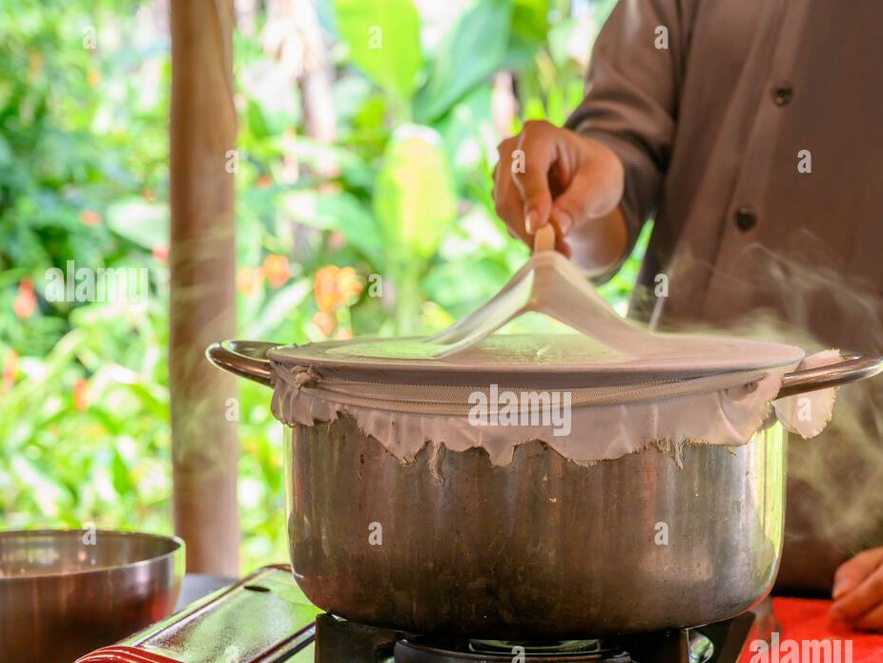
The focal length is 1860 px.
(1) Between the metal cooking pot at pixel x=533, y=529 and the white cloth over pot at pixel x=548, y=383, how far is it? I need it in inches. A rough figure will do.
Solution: 3 inches
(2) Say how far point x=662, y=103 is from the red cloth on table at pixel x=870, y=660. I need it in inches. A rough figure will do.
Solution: 22 inches
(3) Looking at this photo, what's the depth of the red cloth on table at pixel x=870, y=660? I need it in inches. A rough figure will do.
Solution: 45 inches
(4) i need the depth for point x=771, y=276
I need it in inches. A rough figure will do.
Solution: 58 inches
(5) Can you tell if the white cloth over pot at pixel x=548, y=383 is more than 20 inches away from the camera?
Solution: yes
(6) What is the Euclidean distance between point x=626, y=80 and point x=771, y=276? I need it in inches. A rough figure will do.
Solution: 8 inches
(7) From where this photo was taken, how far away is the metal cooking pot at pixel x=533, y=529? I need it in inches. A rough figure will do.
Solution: 34 inches
